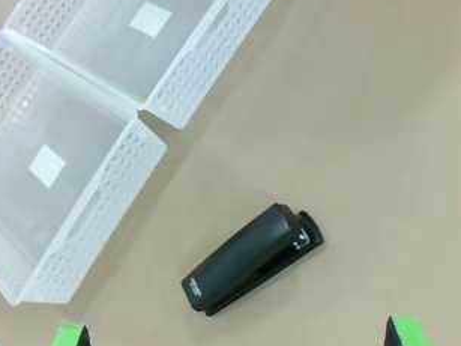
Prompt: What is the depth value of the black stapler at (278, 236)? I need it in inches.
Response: 16 in

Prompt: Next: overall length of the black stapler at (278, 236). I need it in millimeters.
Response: 119 mm

